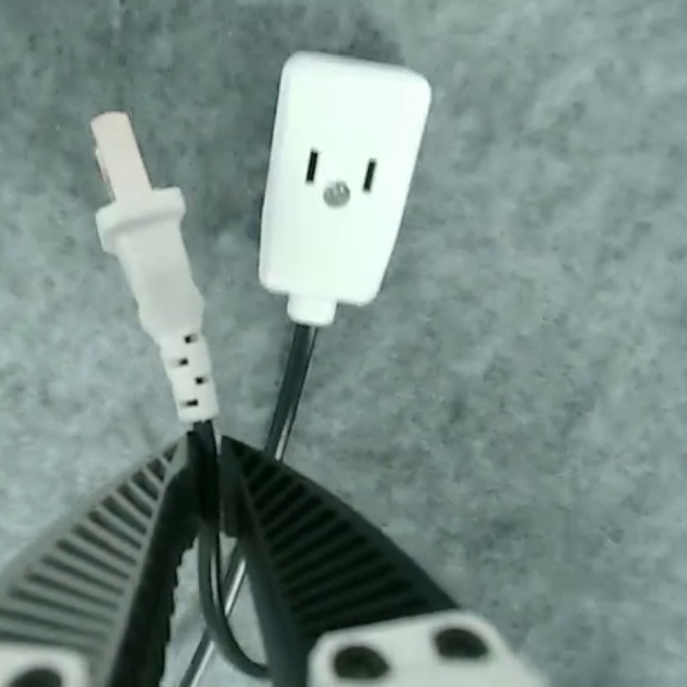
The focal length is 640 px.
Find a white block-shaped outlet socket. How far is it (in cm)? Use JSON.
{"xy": [339, 178], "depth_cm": 13.6}
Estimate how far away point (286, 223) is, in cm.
14.2
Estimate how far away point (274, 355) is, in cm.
17.3
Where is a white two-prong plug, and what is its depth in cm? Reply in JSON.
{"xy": [146, 244], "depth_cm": 11.2}
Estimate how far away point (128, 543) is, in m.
0.10
